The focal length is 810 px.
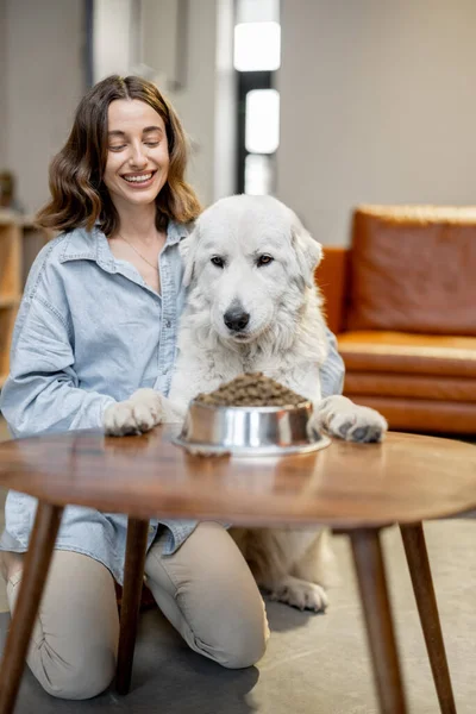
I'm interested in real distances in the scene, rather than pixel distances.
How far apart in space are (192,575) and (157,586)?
168 millimetres

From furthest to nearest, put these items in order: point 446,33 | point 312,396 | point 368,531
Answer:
point 446,33
point 312,396
point 368,531

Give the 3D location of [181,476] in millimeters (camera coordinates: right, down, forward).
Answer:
(-81, 171, 1149)

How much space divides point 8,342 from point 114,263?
3497 millimetres

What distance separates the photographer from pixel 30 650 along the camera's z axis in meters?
1.78

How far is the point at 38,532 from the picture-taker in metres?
1.17

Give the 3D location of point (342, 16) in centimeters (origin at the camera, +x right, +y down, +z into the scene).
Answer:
(76, -249, 587)

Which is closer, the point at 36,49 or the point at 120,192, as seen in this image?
the point at 120,192

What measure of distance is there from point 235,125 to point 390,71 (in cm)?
353

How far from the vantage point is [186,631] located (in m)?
1.95

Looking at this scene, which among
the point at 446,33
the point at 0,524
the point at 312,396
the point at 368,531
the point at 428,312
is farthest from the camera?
the point at 446,33

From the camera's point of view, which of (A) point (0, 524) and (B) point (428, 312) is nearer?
(A) point (0, 524)

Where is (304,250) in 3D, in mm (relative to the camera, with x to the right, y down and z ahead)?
(163, -262, 1981)

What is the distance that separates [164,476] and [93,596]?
76 centimetres

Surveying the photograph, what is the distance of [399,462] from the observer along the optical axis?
1.28 metres

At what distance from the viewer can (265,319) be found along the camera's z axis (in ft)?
5.99

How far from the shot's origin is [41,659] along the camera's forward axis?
69.2 inches

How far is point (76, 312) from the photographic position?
1.93 metres

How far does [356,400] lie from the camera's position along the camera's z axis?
4035mm

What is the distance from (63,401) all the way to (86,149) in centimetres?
68

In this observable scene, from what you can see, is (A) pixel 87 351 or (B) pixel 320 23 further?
(B) pixel 320 23

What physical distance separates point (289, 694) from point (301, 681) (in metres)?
0.06

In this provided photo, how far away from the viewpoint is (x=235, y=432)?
1293mm
